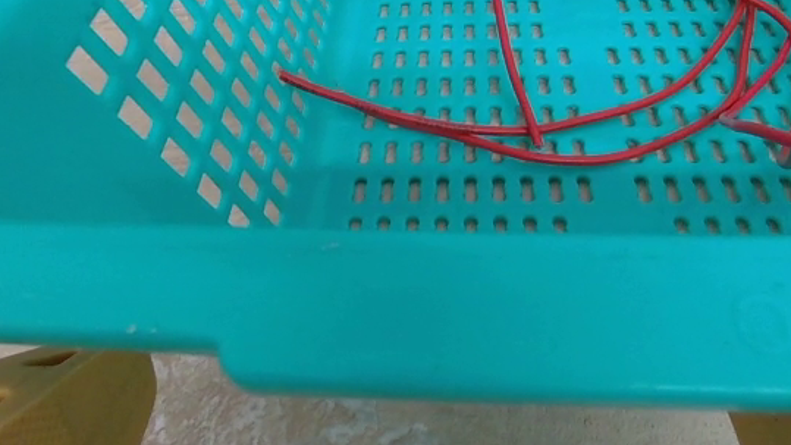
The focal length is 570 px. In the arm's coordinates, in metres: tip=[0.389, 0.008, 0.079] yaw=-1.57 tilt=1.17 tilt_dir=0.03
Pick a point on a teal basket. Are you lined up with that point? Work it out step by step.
Teal basket: pixel (399, 263)
Where the gripper would land if lowered vertically: (442, 443)
Offset right in the picture: about -0.001 m
Offset up in the picture: about -0.008 m, ignoring height (the point only appears above the landing spot because of the viewpoint)
Picture right, in the arm's axes = (cos(yaw), sin(yaw)) = (cos(-1.57), sin(-1.57)) = (0.001, -1.000)
Picture up, in the arm's axes = (-sin(yaw), cos(yaw)) = (1.000, 0.001)
Move = offset right * picture right + offset up * picture up = -0.001 * (0.001, -1.000) + (-0.008) * (1.000, 0.001) = (-0.008, 0.001) m
Goal = tip + move = (0.389, 0.008) + (-0.008, 0.001) = (0.381, 0.009) m
Length of the move = sqrt((-0.008)^2 + 0.001^2) = 0.008 m
Lined up (within 0.02 m)? 0.008 < 0.02, so yes
